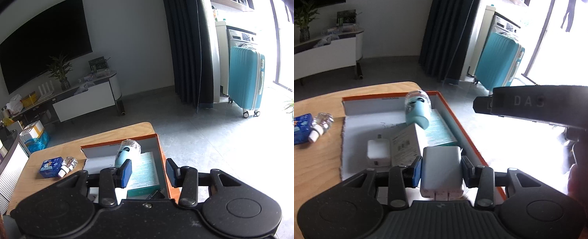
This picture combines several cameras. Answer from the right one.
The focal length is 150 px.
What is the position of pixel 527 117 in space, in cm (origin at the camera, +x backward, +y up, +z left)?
(-7.0, 0.1, -4.6)

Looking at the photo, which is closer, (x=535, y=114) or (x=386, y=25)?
(x=535, y=114)

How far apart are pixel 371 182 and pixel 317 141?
254mm

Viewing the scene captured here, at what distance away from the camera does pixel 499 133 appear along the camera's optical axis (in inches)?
40.14

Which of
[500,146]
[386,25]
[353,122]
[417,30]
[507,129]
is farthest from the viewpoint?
[417,30]

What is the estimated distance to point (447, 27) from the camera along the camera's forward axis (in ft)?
3.598

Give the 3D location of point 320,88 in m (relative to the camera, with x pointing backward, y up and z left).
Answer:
(-0.938, 0.283, 1.030)

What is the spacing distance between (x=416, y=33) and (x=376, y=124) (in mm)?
1472

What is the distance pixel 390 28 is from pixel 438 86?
81.1 centimetres

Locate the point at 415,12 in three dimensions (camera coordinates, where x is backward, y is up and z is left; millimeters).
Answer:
(-1226, 1112, 263)

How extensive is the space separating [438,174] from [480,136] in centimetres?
85.7

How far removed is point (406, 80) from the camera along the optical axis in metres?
1.265

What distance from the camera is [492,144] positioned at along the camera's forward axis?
35.89 inches

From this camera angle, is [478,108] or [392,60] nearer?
[478,108]

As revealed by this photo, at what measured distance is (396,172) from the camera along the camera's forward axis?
9.1 cm

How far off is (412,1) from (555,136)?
204.7 cm

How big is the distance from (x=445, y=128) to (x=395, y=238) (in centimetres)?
24.7

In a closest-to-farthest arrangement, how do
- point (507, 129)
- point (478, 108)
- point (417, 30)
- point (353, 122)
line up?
point (478, 108)
point (353, 122)
point (507, 129)
point (417, 30)

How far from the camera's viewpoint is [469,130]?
0.950m

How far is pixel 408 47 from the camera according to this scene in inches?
59.14

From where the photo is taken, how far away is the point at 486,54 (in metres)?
1.327

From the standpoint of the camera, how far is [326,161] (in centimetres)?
19.8

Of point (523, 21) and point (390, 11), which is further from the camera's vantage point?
point (523, 21)
